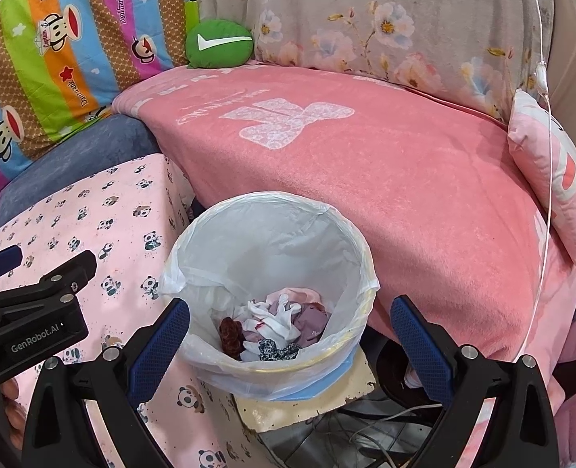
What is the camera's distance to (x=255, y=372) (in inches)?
7.50

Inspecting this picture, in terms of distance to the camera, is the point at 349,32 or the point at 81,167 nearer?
the point at 81,167

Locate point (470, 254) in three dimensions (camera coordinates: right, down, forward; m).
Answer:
(0.221, 0.025, 0.245)

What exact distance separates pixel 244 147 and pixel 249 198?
0.11 metres

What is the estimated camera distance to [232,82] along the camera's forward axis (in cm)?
72.6

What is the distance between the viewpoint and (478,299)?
21.8 cm

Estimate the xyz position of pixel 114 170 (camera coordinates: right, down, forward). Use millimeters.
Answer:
(-396, -145, 459)

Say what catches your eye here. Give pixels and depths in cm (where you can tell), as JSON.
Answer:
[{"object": "round bin", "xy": [273, 219], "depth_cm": 37.3}, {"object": "pink blanket", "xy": [370, 171], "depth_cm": 35.0}, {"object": "white cable", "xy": [549, 191]}, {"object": "floral cover", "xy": [390, 26]}, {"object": "pink pillow", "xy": [534, 150]}, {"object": "green cushion", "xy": [218, 44], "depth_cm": 90.4}]

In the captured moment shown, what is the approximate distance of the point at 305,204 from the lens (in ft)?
1.11

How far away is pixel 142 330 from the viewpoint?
80 millimetres

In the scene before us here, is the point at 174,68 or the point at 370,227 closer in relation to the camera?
the point at 370,227

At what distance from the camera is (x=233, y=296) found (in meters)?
0.42

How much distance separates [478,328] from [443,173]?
250mm

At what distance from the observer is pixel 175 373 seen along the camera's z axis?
0.650ft

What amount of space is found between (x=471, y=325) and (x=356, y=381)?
0.25 m

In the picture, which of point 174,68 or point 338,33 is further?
point 174,68

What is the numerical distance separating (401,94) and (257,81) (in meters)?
0.46

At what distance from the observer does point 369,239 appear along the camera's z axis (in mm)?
297
